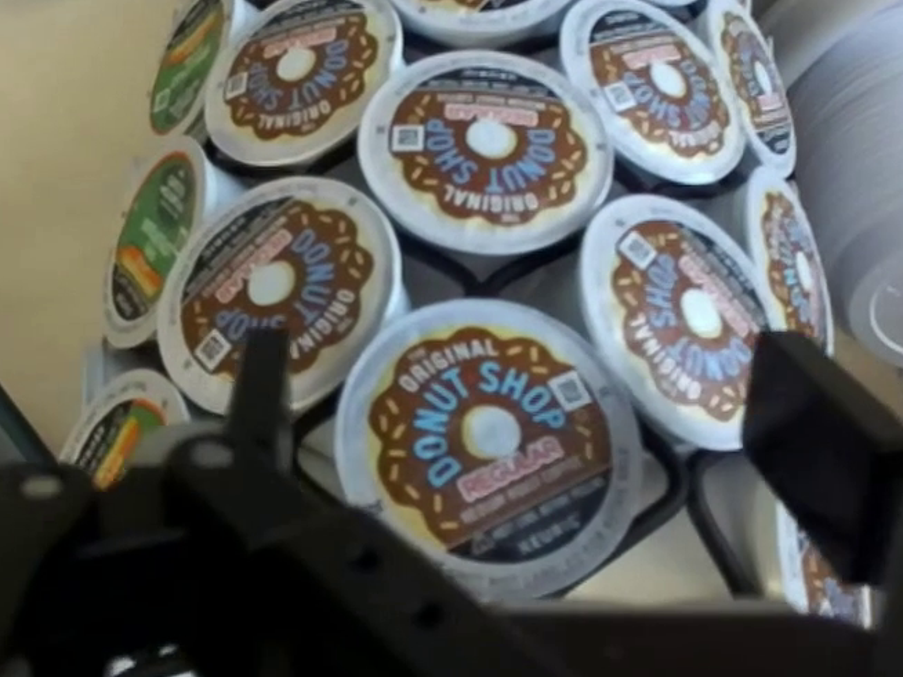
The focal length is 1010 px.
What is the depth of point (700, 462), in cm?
17.8
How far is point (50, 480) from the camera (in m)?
0.111
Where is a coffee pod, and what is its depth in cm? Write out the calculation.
Position in the image: (485, 420)
Edge pixels: (368, 349), (623, 536)
Apparent size = √((623 − 368)² + (536 − 349)²) = 316 px
Real size ≈ 5.1 cm
Depth = focal length × real size / apparent size = 1010 × 5.1 / 316 = 16.3 cm
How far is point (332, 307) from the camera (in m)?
0.185
